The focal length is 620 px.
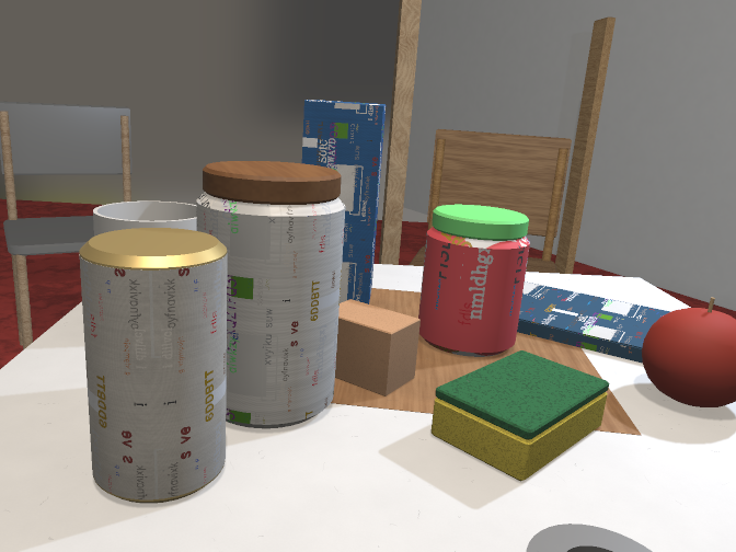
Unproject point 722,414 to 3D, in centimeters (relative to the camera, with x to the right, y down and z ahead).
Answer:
(24.1, 9.4, 43.1)

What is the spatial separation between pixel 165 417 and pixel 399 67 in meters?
1.870

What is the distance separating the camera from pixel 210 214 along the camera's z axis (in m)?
0.334

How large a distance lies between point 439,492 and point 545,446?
67 millimetres

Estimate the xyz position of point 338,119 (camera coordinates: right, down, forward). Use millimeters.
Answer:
(-26, -135, 535)

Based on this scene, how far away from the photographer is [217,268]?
279 mm

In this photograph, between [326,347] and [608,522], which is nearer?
[608,522]

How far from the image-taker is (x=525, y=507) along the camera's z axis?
1.028 ft

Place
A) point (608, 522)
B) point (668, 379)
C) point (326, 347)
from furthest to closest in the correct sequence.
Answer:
point (668, 379) → point (326, 347) → point (608, 522)

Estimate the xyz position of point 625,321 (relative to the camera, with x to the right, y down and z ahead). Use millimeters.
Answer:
(232, 41, 569)

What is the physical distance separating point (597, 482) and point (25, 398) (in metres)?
0.341

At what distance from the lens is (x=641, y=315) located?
58.7cm

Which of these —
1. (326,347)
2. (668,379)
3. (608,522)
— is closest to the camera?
(608,522)

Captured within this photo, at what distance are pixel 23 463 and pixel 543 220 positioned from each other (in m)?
1.877

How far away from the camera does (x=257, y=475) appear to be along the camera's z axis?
0.320 m

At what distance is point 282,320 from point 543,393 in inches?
6.28

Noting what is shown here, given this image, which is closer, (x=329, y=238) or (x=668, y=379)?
(x=329, y=238)

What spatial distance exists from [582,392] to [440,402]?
86 mm

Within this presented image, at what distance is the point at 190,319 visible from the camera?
0.889 ft

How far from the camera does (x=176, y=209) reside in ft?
1.730

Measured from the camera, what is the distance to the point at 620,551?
0.851ft

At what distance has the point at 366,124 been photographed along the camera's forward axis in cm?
53.5
